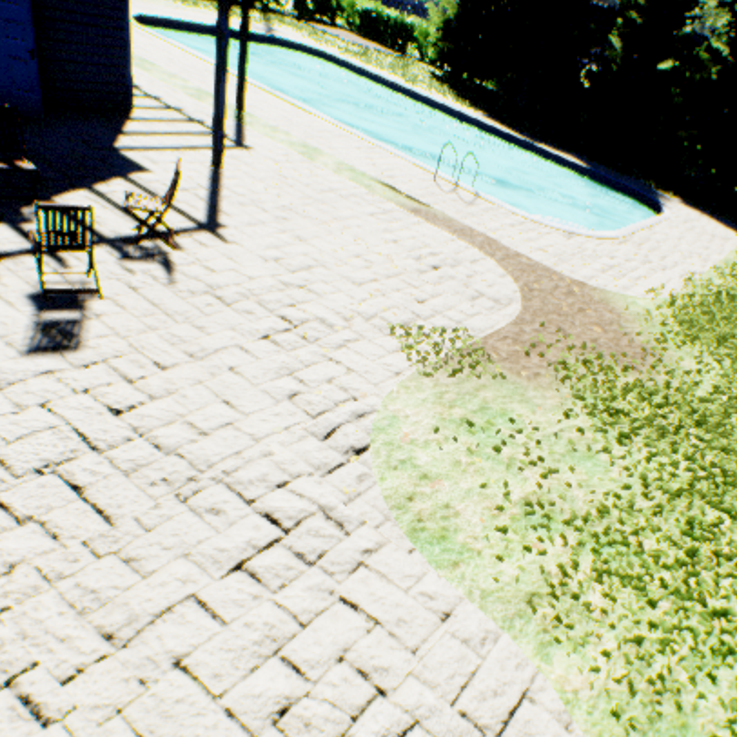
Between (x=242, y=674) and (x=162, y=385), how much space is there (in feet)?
11.0

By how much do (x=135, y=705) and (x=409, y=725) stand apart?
1773mm

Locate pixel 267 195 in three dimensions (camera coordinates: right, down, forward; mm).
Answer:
(-1816, -3245, 11905)

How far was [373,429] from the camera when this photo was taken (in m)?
6.50

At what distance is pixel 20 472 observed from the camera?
513 centimetres

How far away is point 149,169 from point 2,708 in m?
9.83

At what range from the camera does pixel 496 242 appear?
12.9 m

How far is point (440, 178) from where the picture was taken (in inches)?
633

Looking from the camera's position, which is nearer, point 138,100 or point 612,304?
point 612,304

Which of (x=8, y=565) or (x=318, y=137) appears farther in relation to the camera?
(x=318, y=137)

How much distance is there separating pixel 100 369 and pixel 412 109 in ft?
80.5

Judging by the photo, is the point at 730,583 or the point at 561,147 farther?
the point at 561,147

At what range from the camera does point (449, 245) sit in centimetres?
1195

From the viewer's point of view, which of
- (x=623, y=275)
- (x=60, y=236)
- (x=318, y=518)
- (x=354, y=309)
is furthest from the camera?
(x=623, y=275)

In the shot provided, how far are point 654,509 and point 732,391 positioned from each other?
4.41 metres

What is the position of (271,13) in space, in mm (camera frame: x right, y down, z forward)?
(-5120, -19931, 36516)

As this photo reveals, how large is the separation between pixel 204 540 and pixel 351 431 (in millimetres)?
2054

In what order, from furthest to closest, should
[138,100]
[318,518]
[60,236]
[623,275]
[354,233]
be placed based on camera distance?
[138,100] → [623,275] → [354,233] → [60,236] → [318,518]

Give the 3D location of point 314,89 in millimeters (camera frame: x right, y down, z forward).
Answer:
(-2313, -13404, 30603)

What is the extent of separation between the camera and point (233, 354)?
23.5 feet

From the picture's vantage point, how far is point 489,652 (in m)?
4.36

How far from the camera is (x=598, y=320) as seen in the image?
10550mm

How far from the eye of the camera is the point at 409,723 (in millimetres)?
3808
